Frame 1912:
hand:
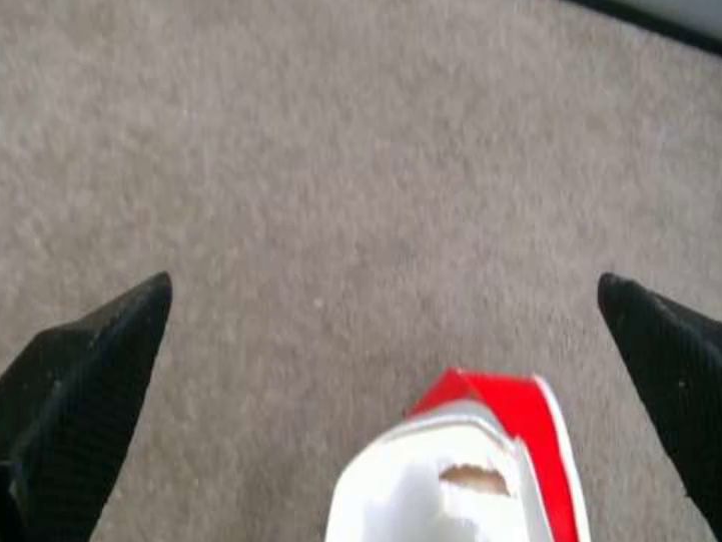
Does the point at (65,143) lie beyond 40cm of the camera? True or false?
false
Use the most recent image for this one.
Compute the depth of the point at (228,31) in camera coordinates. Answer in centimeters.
33.8
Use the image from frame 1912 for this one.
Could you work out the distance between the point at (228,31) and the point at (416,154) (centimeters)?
14.6
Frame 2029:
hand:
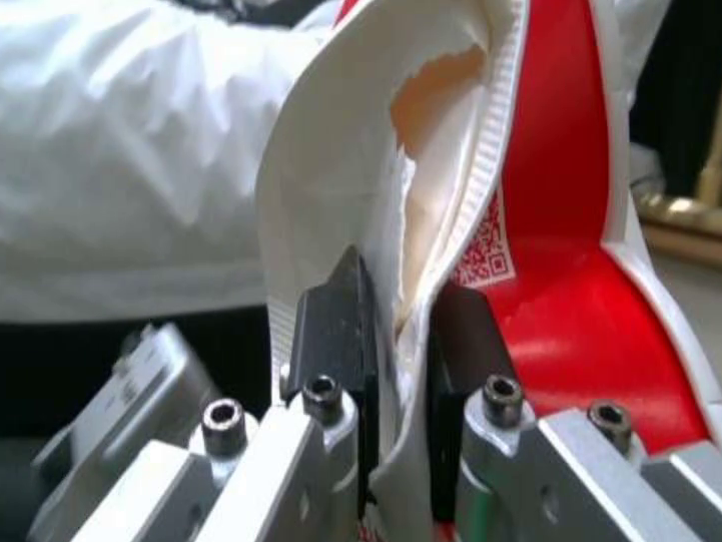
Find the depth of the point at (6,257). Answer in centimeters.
40.5
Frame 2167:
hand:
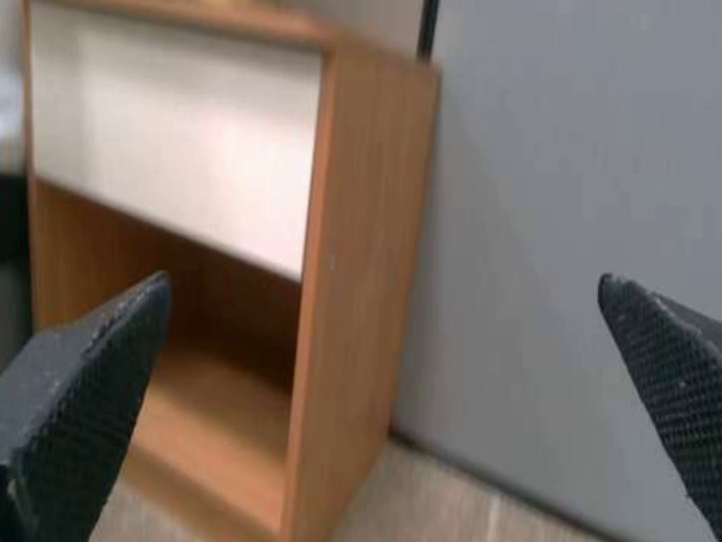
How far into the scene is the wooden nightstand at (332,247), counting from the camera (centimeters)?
45.6
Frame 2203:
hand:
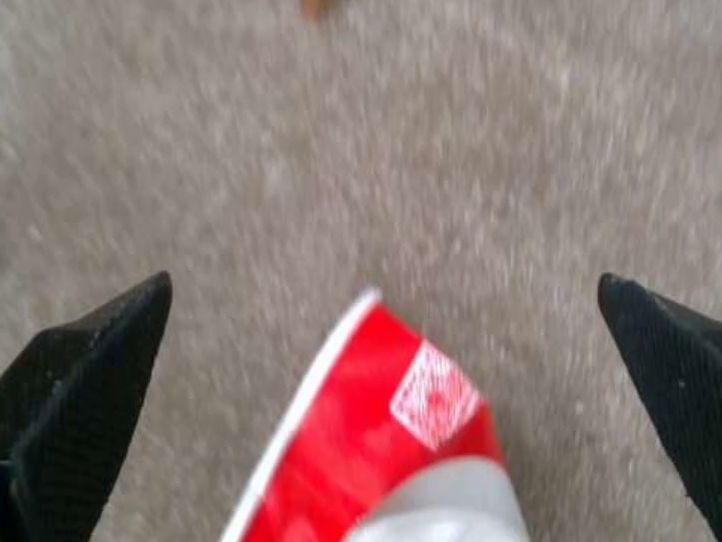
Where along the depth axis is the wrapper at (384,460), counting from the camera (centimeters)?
16.9
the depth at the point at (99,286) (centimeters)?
21.0
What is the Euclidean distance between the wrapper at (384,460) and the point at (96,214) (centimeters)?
15.5
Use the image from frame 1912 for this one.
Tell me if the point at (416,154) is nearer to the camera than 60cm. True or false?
true
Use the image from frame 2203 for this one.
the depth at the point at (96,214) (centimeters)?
22.0
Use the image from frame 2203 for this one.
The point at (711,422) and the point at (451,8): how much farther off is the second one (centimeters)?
19.4
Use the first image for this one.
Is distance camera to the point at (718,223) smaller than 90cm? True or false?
true
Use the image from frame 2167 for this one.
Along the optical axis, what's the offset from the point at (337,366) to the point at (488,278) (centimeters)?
19.0
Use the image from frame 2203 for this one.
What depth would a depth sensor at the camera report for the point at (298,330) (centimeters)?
21.2
